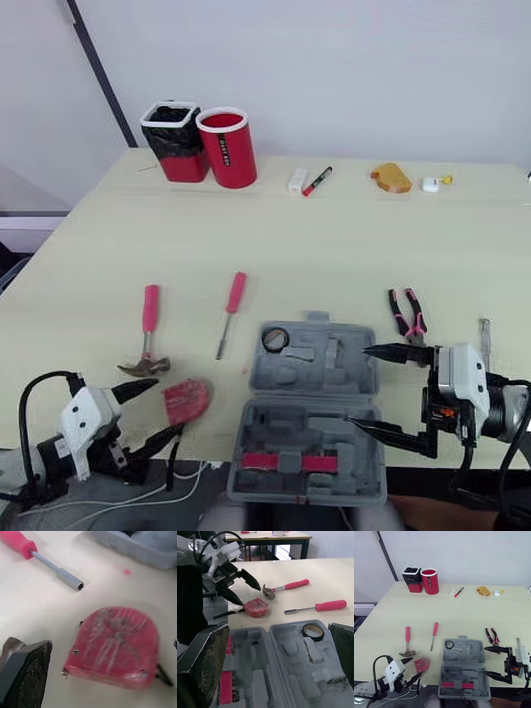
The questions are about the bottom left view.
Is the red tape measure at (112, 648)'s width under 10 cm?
yes

